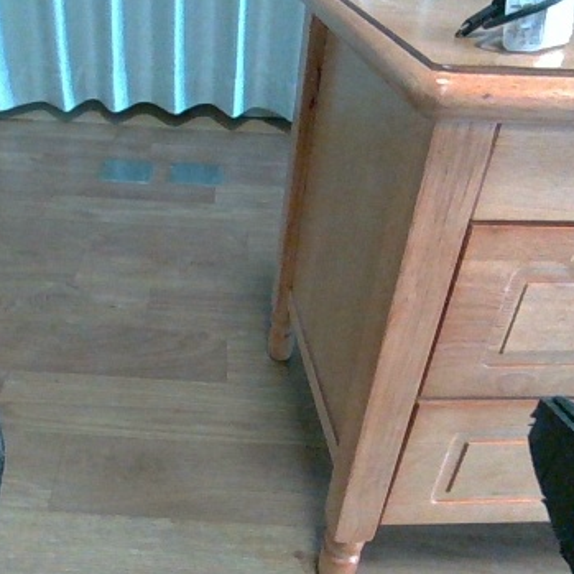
The lateral move that lines the hand up with the drawer at (556, 311) is 246 millimeters to the right.
From where the picture was taken, the drawer at (556, 311) is about 463 millimeters away.
